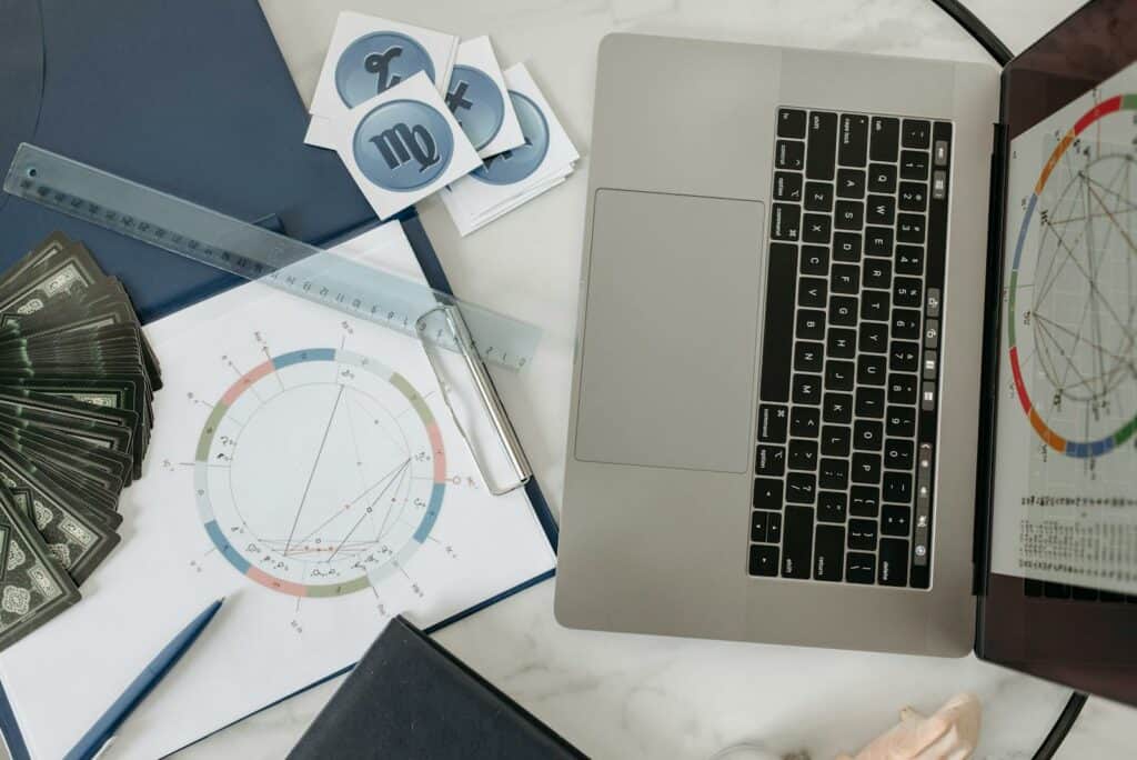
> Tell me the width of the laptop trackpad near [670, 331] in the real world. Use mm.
160
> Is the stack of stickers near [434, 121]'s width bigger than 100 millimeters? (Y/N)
Y.
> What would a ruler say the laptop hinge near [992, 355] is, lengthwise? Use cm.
27.6
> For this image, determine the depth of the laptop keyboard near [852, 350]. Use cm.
76.7
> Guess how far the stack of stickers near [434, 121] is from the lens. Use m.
0.809
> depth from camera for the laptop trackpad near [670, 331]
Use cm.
77.7
